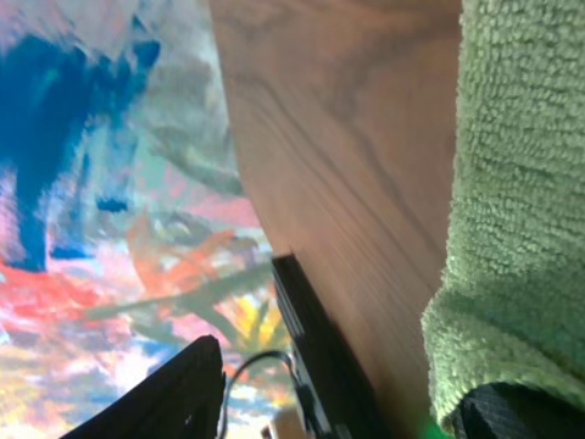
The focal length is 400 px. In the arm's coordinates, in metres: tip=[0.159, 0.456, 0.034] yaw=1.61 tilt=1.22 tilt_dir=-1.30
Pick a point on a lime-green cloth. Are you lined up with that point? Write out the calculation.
Lime-green cloth: pixel (578, 195)
Going straight down, the gripper lands at: (491, 308)
Gap right in the image ≈ 0.010 m
Gap up in the image ≈ 0.044 m
Image right, in the arm's axes = (cos(yaw), sin(yaw)) = (cos(1.61), sin(1.61)) = (-0.039, 0.999)
Image up, in the arm's axes = (-sin(yaw), cos(yaw)) = (-0.999, -0.039)
Move = gap right × image right + gap up × image up = 0.010 × (-0.039, 0.999) + 0.044 × (-0.999, -0.039) = (-0.044, 0.008) m
New position = tip + move = (0.159, 0.456) + (-0.044, 0.008) = (0.115, 0.464) m
Distance to move = √((-0.044)² + 0.008²) = 0.045 m
Lined up (within 0.02 m)? 0.045 ≥ 0.02, so no
